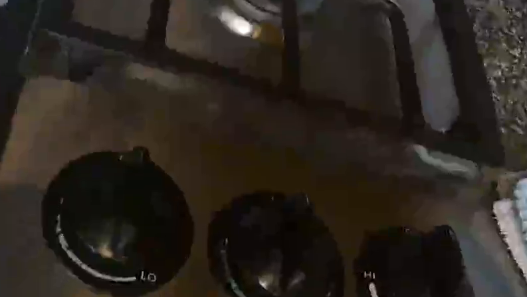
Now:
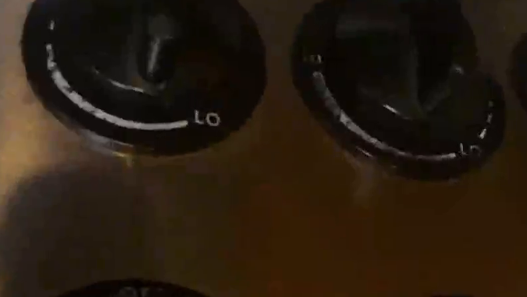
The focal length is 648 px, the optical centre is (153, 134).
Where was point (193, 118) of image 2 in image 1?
[139, 276]
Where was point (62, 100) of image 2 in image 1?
[62, 254]
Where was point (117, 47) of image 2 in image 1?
[99, 224]
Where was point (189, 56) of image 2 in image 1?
[142, 233]
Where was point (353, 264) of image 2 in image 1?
out of view
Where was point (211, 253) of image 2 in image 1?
out of view
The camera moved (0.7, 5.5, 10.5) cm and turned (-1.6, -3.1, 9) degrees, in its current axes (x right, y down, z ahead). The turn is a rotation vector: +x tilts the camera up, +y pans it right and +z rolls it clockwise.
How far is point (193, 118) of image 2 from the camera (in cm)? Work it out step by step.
Same point in image 1: (139, 276)
Lens distortion: small
With the camera's turn undone = (139, 276) rotated by (1.6, 3.1, -9) degrees = (195, 255)
Disparity in y = 255 - 118 = 137 px
Pixels from centre = 255 - 134 = 121 px
Depth = (focal length * move down - pixels from centre * move ahead) / disparity = (648 * 5.5 - 121 * 10.5) / 137 = (3564 - 1270.5) / 137 = 2293.5 / 137 = 16.7 cm
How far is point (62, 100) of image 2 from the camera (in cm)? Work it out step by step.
Same point in image 1: (62, 254)
Lens distortion: small
With the camera's turn undone = (62, 254) rotated by (1.6, 3.1, -9) degrees = (116, 245)
Disparity in y = 245 - 100 = 145 px
Pixels from centre = 245 - 134 = 111 px
Depth = (focal length * move down - pixels from centre * move ahead) / disparity = (648 * 5.5 - 111 * 10.5) / 145 = (3564 - 1165.5) / 145 = 2398.5 / 145 = 16.5 cm
